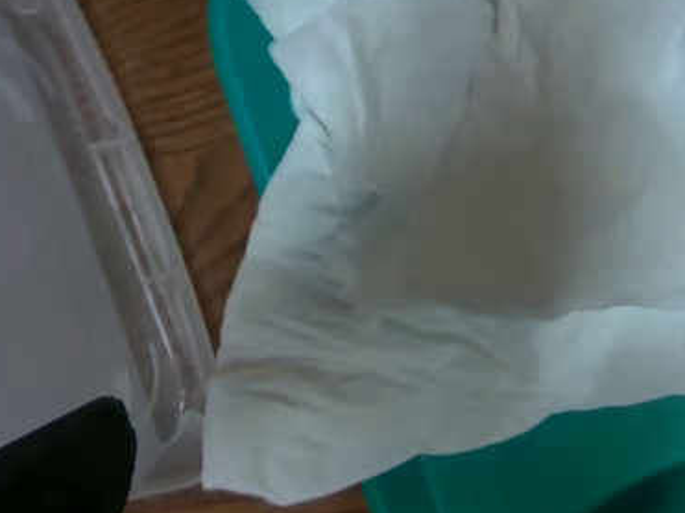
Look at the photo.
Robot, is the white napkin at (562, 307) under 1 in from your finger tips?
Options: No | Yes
No
